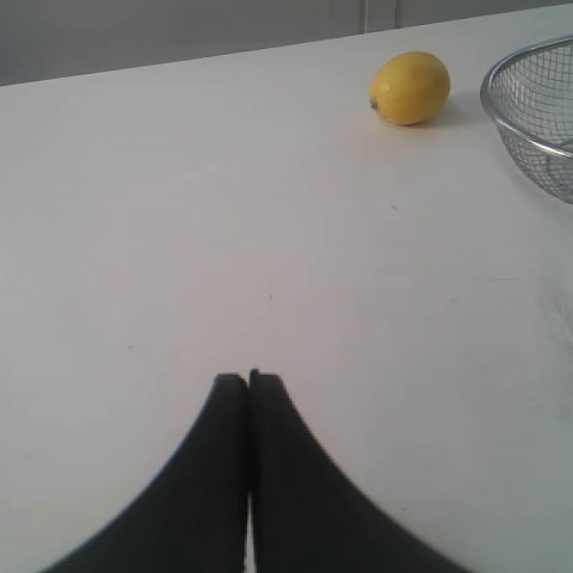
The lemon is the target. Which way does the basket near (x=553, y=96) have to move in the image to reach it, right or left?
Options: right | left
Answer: left
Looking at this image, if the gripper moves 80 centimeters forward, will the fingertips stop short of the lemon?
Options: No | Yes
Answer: No
